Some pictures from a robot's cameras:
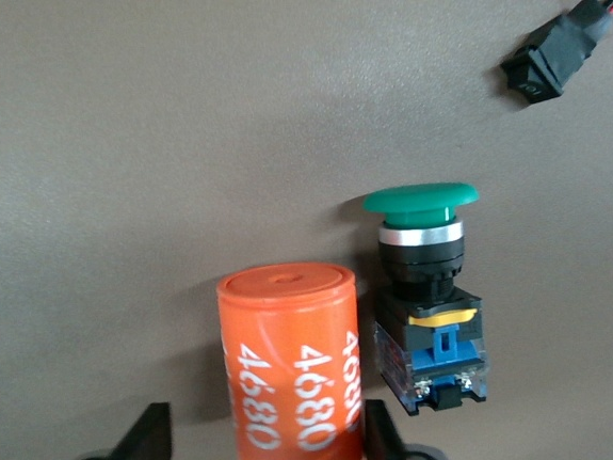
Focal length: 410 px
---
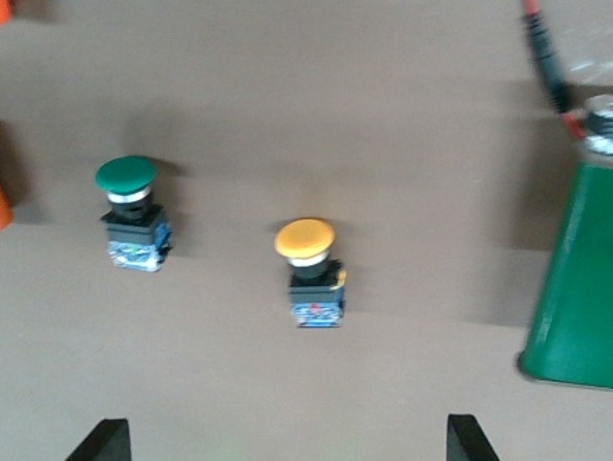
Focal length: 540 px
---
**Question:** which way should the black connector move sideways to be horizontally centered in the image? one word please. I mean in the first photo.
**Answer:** Left

